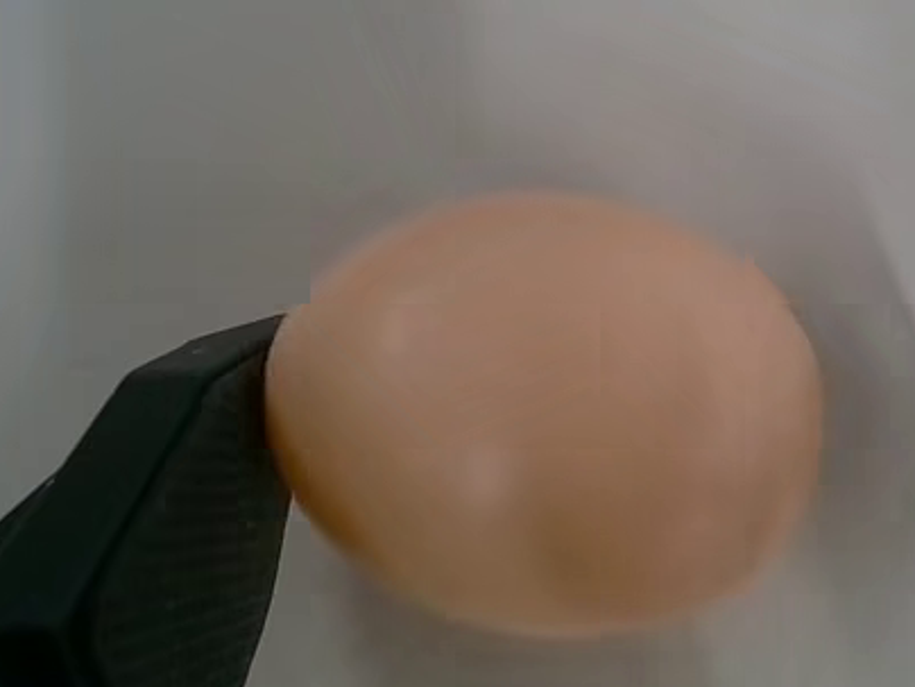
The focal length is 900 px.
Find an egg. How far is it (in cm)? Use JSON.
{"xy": [546, 402], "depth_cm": 7.4}
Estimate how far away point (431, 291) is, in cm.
7.8
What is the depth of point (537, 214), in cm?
8.7
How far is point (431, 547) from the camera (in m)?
0.075
